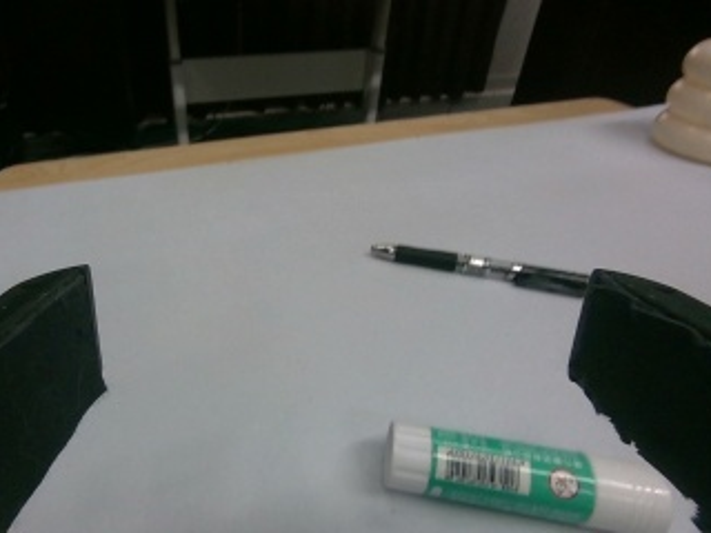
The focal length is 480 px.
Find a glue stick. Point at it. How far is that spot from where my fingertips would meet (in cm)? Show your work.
Where the fingertips would meet: pixel (329, 299), depth ≈ 11.4 cm
Glue stick: pixel (525, 474), depth ≈ 17.2 cm
Forward = object depth - fingertip depth = 17.2 - 11.4 = 5.8 cm
Right of the fingertips ≈ 7.5 cm
Down from the fingertips ≈ 6.7 cm
Straight-line distance = √(forward² + right² + down²) = √(5.8² + 7.5² + 6.7²) = 11.6 cm
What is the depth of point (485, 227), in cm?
35.4
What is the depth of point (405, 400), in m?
0.225
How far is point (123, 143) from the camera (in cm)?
171.7
